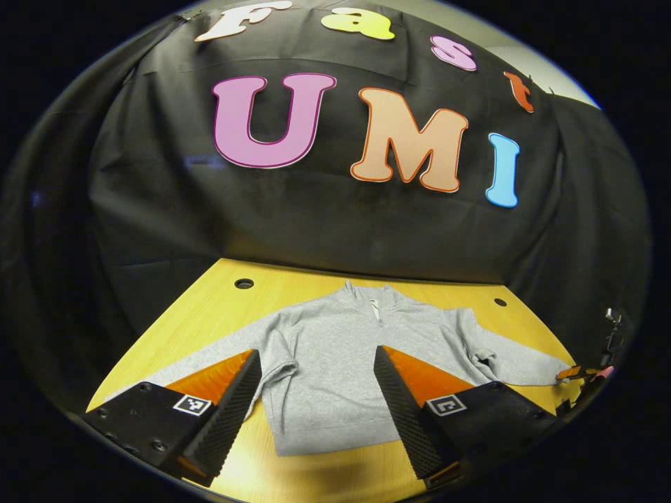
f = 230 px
d(the counter at (201, 318), the spot at (344, 112)):
63 cm
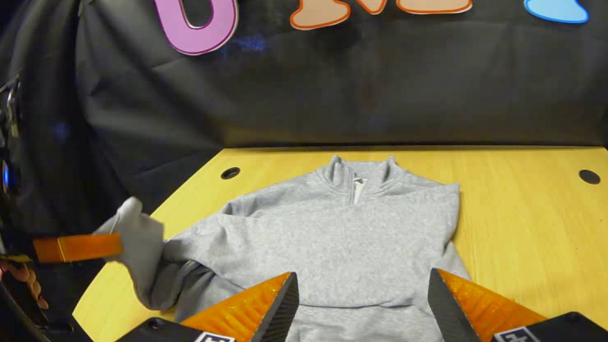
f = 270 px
d(the grey quarter-zip sweatshirt at (353, 250), the yellow table at (574, 234)):
36 cm
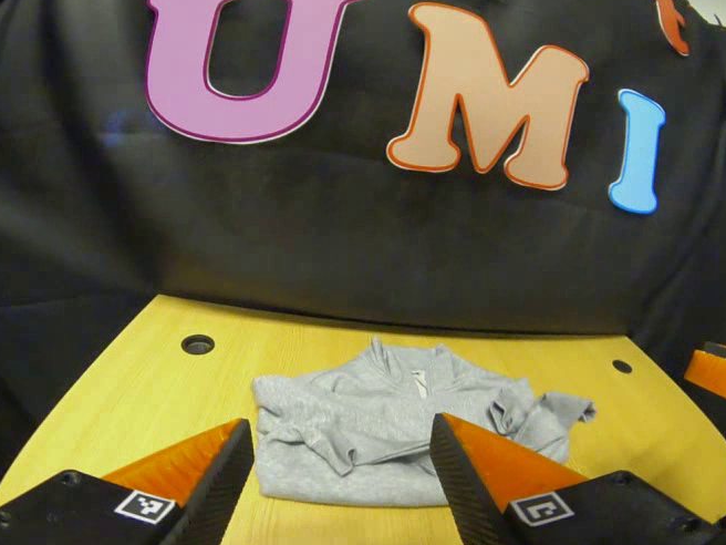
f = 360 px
d(the spot at (524, 508), the grey zip-neck sweatshirt at (380, 430)):
38 cm
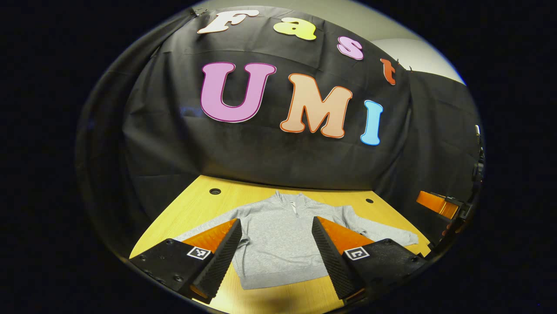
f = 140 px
d(the wooden table at (196, 209), the grey quarter-zip sweatshirt at (278, 244)):
31 cm
